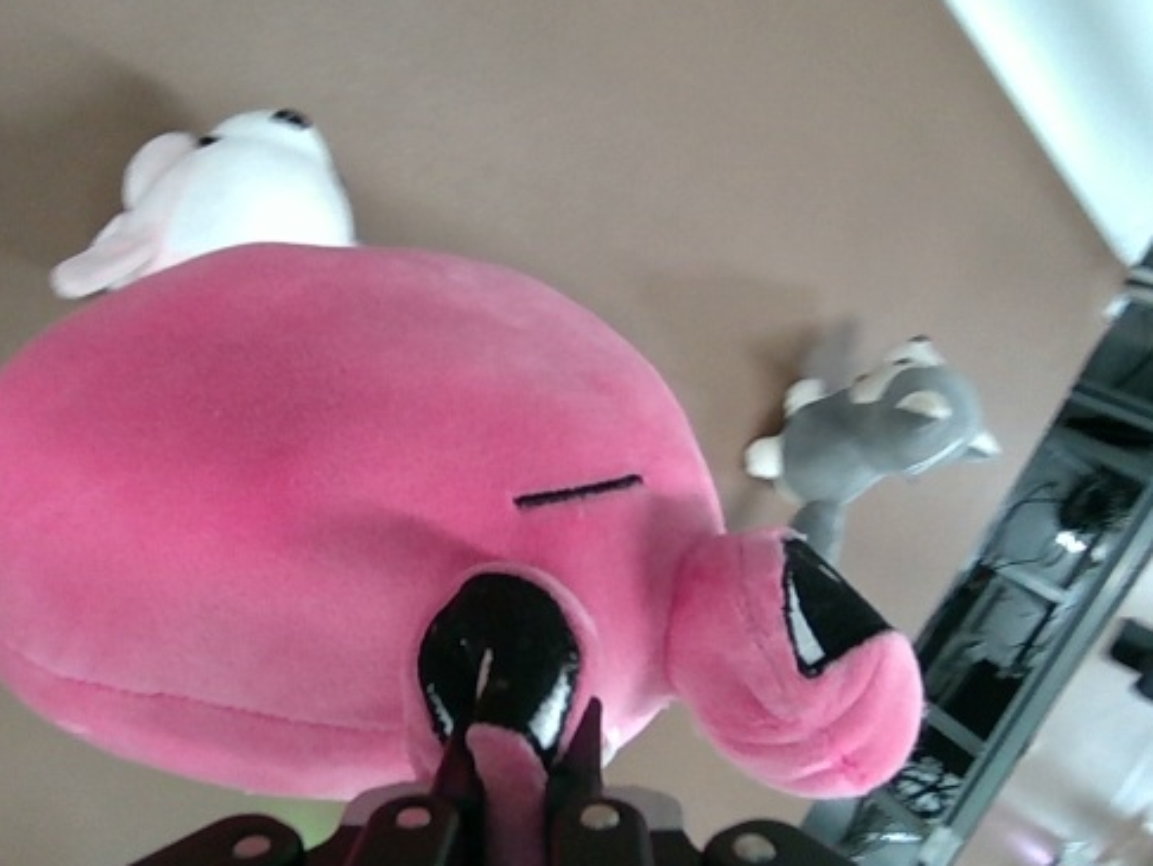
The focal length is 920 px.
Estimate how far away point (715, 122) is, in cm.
72.2
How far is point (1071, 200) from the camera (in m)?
1.052
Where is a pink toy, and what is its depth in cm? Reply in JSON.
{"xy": [368, 546], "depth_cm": 16.7}
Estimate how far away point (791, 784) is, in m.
0.167
